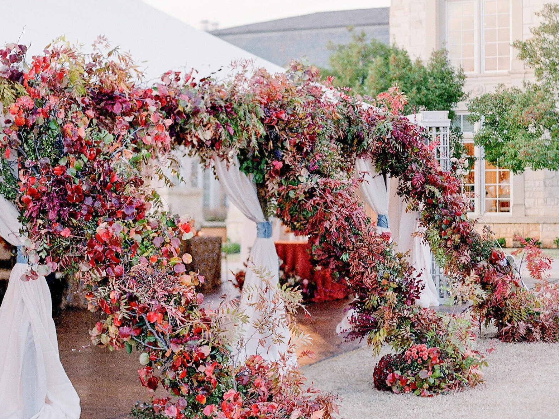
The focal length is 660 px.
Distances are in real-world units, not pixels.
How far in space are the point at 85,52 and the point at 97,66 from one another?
0.93m

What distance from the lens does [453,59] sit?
647 inches

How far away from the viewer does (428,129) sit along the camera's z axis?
692cm

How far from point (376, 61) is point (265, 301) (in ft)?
45.4

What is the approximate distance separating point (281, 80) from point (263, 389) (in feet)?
7.52

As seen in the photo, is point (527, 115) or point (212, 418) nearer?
point (212, 418)

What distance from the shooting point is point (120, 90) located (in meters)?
3.83

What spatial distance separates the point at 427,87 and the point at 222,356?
1332cm

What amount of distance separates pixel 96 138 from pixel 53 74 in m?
0.44

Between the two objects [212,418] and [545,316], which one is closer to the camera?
[212,418]

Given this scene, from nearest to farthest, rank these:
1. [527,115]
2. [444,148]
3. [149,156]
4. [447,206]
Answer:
1. [149,156]
2. [447,206]
3. [444,148]
4. [527,115]

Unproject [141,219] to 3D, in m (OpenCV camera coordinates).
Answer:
(-0.74, 0.05, 3.53)

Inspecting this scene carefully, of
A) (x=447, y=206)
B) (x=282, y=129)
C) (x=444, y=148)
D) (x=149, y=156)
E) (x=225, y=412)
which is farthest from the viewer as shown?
(x=444, y=148)

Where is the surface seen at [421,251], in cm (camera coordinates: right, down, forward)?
(179, 52, 835)

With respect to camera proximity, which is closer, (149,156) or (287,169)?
(149,156)

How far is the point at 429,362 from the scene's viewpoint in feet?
15.6

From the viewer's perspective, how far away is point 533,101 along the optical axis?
48.8ft

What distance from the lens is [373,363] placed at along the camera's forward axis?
571 centimetres

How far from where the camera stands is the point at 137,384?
4.99m

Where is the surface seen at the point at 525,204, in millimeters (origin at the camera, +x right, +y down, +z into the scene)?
(5797, -114, 15674)

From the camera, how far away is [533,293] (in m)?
6.55

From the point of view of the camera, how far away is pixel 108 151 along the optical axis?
3.60m

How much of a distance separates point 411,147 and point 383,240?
1.16 m
